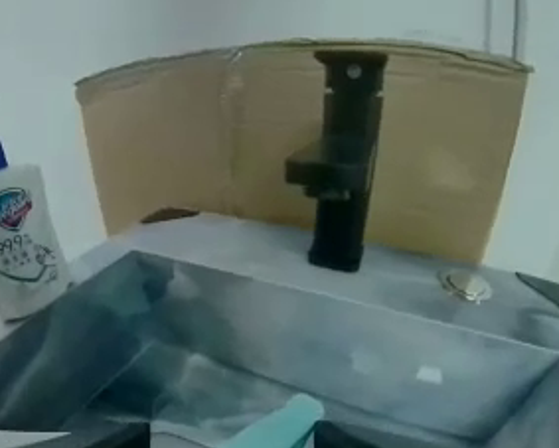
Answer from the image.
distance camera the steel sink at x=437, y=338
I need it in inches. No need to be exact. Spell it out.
Nine inches.

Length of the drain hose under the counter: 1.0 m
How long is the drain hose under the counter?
1.0 m

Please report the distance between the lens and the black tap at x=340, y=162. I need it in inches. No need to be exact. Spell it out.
Six inches.

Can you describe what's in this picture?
A grey sink with a black tap stands in front of a sheet of cardboard, with a white container at the left and a light teal object at the bottom.

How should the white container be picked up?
Grip it gently around its sides and keep it upright.

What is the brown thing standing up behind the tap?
A sheet of cardboard.

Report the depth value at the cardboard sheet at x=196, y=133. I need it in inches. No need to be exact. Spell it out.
Fifteen inches.

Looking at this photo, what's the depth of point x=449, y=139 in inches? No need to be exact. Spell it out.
Eleven inches.

